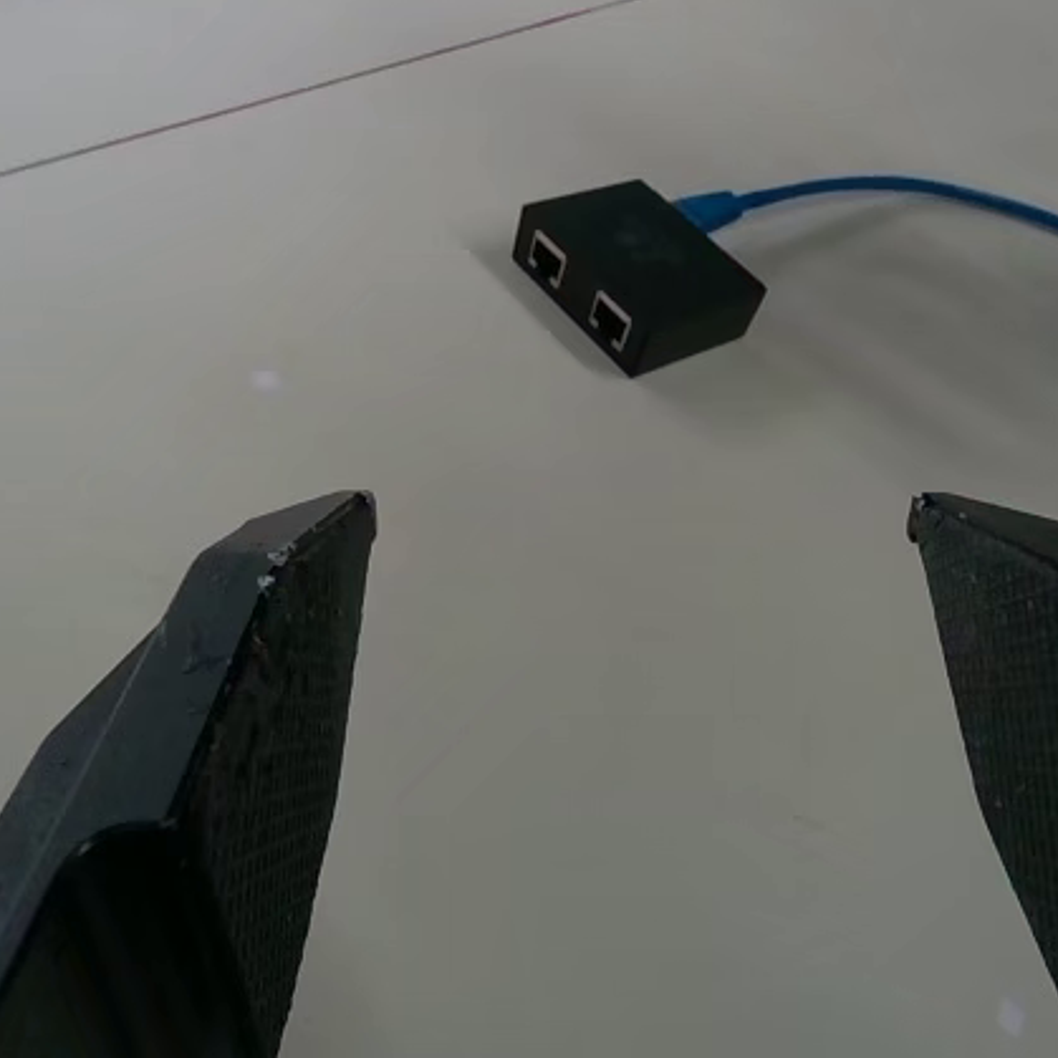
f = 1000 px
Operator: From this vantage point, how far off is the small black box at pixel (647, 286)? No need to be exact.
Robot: 10 inches
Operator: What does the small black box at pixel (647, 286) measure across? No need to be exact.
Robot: 2 inches
